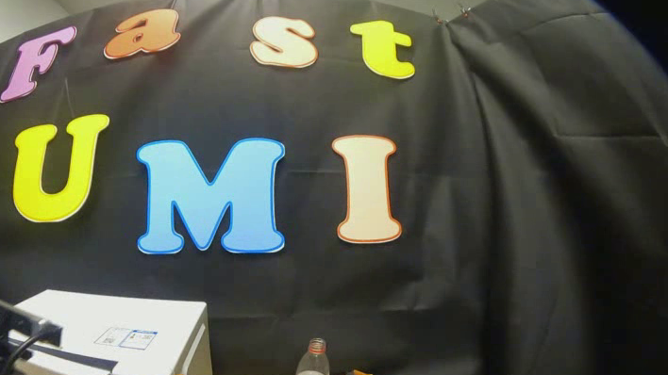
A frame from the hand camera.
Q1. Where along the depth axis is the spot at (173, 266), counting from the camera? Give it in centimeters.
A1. 58.5

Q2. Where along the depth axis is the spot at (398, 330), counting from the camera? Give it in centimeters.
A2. 70.1

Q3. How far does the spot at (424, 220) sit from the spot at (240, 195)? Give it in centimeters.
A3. 46.8

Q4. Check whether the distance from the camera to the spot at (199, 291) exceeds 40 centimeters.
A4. yes

